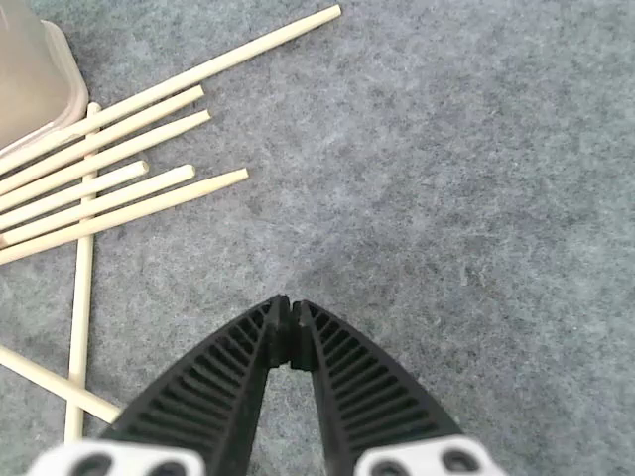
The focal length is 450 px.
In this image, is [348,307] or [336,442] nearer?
[336,442]

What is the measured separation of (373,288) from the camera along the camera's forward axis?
0.159m

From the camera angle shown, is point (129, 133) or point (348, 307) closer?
point (348, 307)

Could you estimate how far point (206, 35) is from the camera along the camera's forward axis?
0.680 ft

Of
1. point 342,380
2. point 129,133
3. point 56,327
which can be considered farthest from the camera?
point 129,133

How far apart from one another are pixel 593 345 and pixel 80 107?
0.224m

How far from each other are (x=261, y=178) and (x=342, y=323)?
0.084m

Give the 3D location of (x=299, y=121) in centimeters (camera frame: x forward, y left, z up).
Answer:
(18.4, 1.2, 4.8)

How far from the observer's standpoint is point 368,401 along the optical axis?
3.53 inches

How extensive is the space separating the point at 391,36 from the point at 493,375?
139mm

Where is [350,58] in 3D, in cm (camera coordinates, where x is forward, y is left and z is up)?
(18.9, -1.0, 7.6)

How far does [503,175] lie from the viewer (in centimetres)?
16.3

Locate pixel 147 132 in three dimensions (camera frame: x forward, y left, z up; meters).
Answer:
(0.196, 0.078, 0.046)

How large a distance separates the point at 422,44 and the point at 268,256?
0.108 m

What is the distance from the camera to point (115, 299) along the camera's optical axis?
17.4 cm

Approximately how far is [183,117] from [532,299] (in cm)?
15.6

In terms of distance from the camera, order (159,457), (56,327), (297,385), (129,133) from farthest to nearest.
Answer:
(129,133), (56,327), (297,385), (159,457)

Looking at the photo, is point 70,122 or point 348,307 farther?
point 70,122

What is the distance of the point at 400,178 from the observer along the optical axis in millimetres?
169

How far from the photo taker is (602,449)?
133mm

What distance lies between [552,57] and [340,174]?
0.093m

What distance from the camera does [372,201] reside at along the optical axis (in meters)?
0.168

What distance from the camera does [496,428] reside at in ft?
0.458
